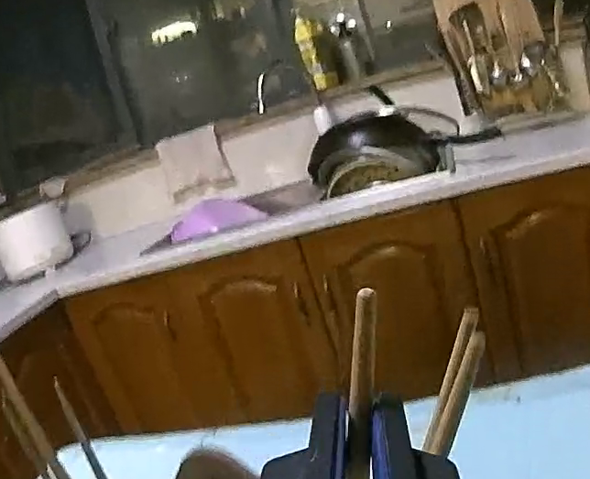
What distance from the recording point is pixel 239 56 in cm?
186.0

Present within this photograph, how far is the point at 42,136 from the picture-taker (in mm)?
2123

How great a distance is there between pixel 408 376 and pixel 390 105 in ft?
2.152

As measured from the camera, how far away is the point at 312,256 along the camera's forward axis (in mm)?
1239

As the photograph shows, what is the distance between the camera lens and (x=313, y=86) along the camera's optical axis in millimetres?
1647

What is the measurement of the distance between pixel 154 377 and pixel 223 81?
3.354 ft

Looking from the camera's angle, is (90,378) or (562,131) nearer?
(562,131)

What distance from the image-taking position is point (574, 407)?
397 millimetres

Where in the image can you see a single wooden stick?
(359,367)

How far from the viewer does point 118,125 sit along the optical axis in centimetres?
203.8

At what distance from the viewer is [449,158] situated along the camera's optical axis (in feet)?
4.119

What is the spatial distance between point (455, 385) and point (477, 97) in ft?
4.520

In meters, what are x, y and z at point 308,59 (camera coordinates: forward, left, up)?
(1.617, -0.033, 0.534)

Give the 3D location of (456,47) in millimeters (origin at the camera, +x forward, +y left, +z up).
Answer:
(1365, -410, 503)

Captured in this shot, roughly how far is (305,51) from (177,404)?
1.065 m

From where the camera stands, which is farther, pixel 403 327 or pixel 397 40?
pixel 397 40

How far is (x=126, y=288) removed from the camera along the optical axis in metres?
1.382

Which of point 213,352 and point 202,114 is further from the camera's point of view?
point 202,114
